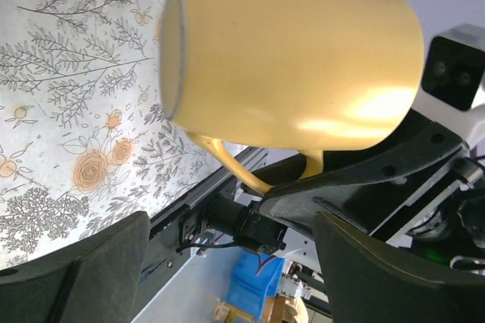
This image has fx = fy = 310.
Tell me the along-axis distance from the gripper's tips to the yellow mug at pixel (x=291, y=74). No need to be exact. Spell it out.
Answer:
three centimetres
Does the TCP fall short of the mug handle at pixel (x=209, y=143) after 1 centimetre along its heading?
Answer:
yes
need to line the fingers up with the yellow mug at pixel (x=291, y=74), which way, left or right?
Answer:
right
